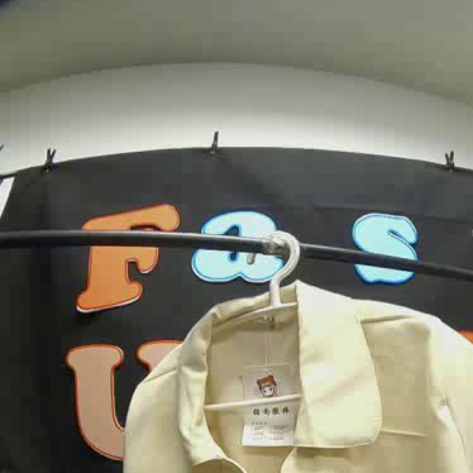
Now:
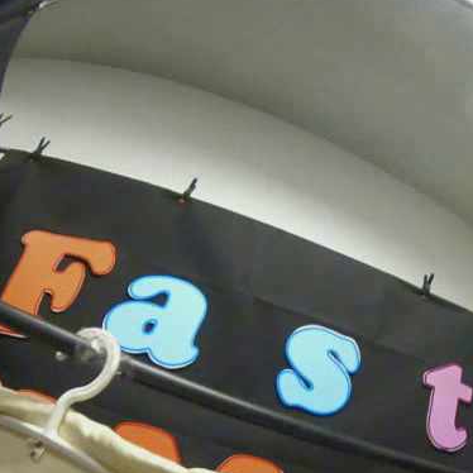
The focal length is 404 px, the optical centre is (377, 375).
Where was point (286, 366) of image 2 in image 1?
[358, 251]
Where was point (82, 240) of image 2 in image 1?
[140, 211]
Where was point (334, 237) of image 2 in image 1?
[345, 141]
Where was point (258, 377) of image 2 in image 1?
[339, 267]
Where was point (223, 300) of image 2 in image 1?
[286, 216]
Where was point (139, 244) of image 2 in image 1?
[193, 196]
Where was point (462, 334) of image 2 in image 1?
out of view
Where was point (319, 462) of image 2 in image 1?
hidden
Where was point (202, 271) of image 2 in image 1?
[259, 199]
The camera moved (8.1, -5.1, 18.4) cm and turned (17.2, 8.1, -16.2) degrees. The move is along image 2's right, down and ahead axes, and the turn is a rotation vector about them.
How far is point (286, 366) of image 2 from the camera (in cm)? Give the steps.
In image 1: (358, 251)
Lens distortion: too large to triangulate
Depth ≈ 100.3 cm
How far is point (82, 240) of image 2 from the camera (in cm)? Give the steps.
In image 1: (140, 211)
Lens distortion: too large to triangulate
Depth ≈ 76.2 cm
